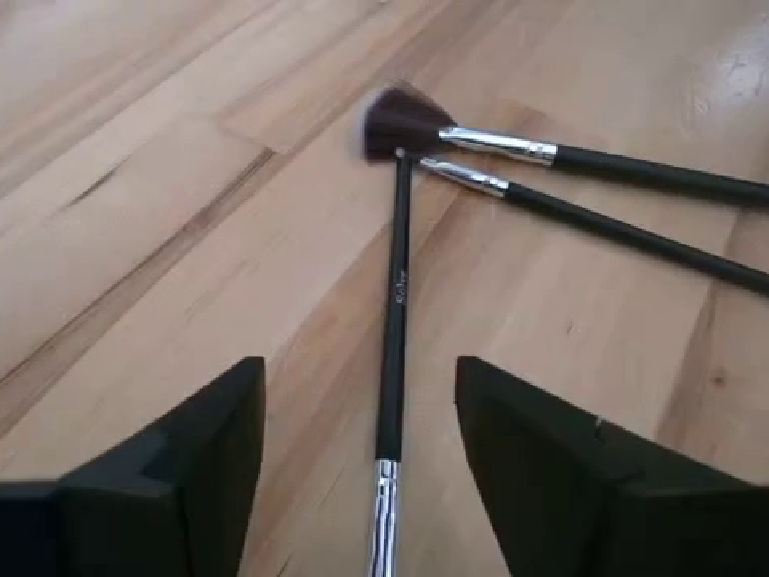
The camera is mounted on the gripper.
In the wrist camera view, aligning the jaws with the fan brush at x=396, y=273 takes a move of 14 mm right and 7 mm up.
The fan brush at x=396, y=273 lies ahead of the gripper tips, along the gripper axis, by 55 mm.
